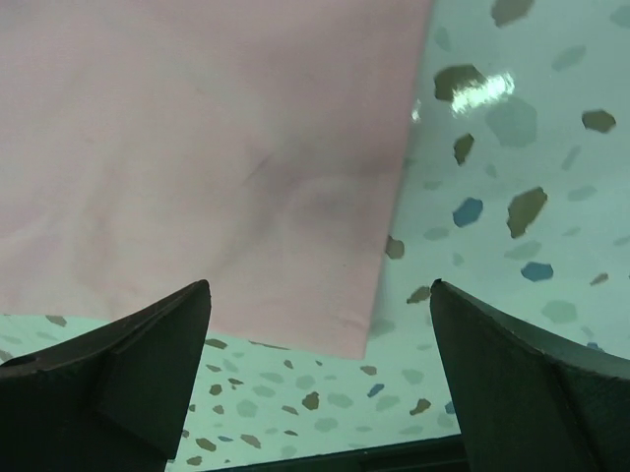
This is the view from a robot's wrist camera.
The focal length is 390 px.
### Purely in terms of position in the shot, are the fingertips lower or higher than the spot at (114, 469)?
higher

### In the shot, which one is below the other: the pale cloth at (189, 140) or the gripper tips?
the gripper tips

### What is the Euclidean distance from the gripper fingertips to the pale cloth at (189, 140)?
about 9.2 centimetres

